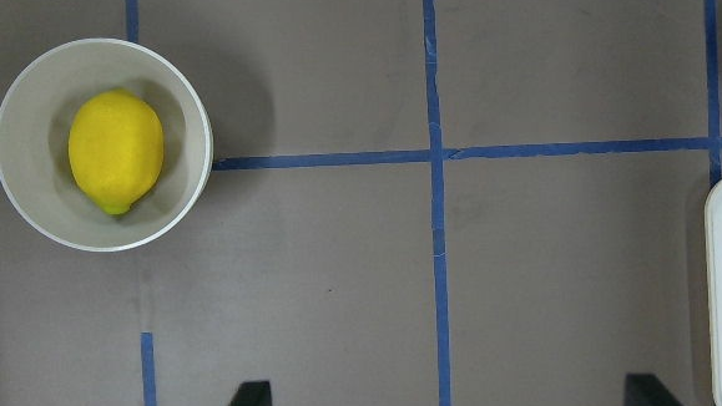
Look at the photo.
1. What distance is the bowl seen at (x=43, y=101) from the camera at?
1) 42.8 cm
2) 74.5 cm
3) 129.6 cm
4) 225.5 cm
1
2. Width across the lemon seen at (x=115, y=132), please.
1) 13.2 cm
2) 7.4 cm
2
3. The lemon seen at (x=115, y=132) to the bowl seen at (x=43, y=101), how far?
1) 6.5 cm
2) 3.5 cm
3) 12.1 cm
1
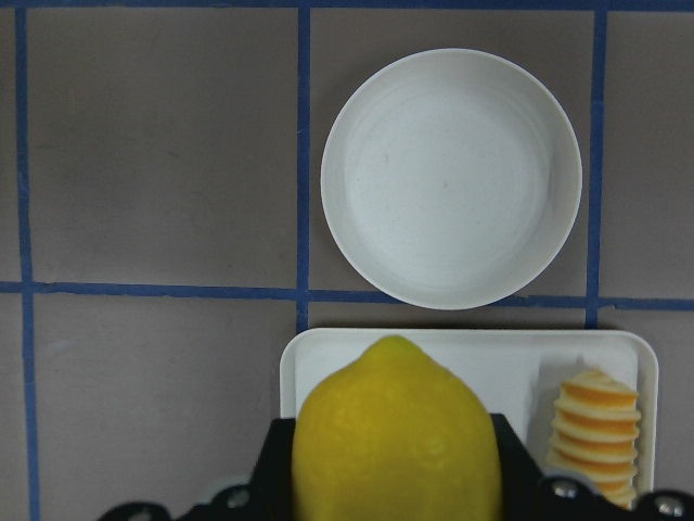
4. What distance is the bowl seen at (x=451, y=174) from the camera at?
1) 19.7 cm
2) 84.0 cm
3) 40.7 cm
3
5. Width across the bowl seen at (x=451, y=174), please.
1) 19.8 cm
2) 11.4 cm
1
6. The bowl seen at (x=451, y=174) to the lemon seen at (x=396, y=440), how far?
1) 62.2 cm
2) 31.1 cm
3) 248.4 cm
4) 124.3 cm
2
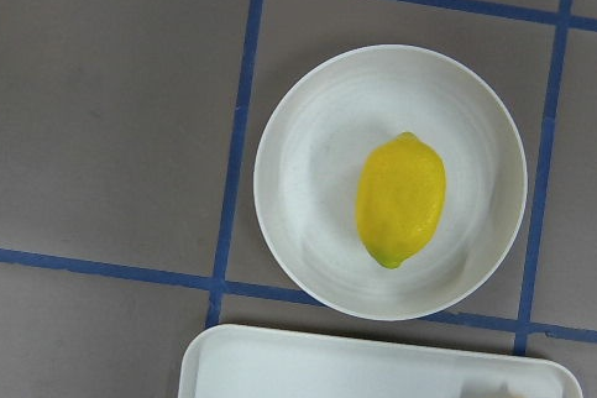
7. What distance is the lemon seen at (x=403, y=174) from the camera at?
1) 85.4 cm
2) 57.3 cm
3) 25.7 cm
4) 38.4 cm
4
8. The lemon seen at (x=403, y=174) to the bowl seen at (x=376, y=93), how far?
1) 4.3 cm
2) 8.3 cm
2
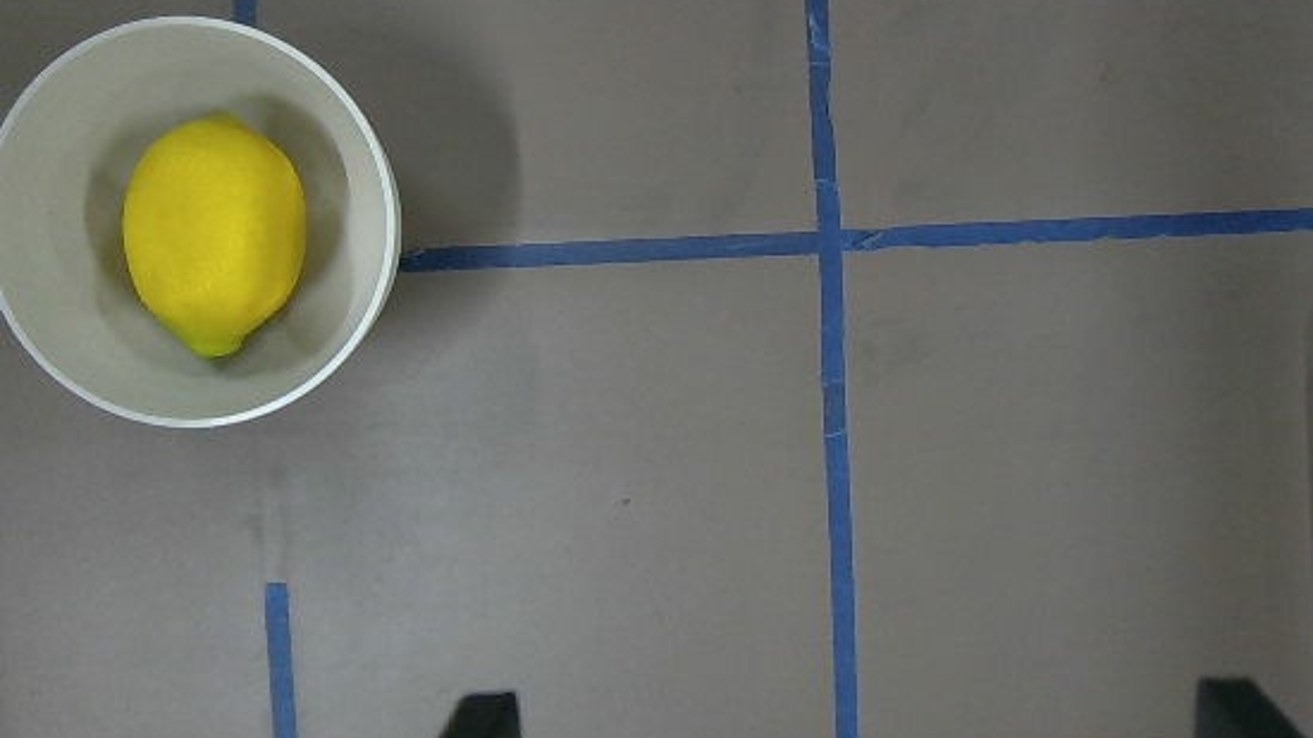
9. What distance is the bowl seen at (x=77, y=132) from the camera at?
1) 62.8 cm
2) 42.6 cm
3) 136.0 cm
4) 92.4 cm
2
10. The lemon seen at (x=216, y=216) to the bowl seen at (x=77, y=132), how far?
1) 6.9 cm
2) 12.2 cm
3) 3.8 cm
4) 21.9 cm
1
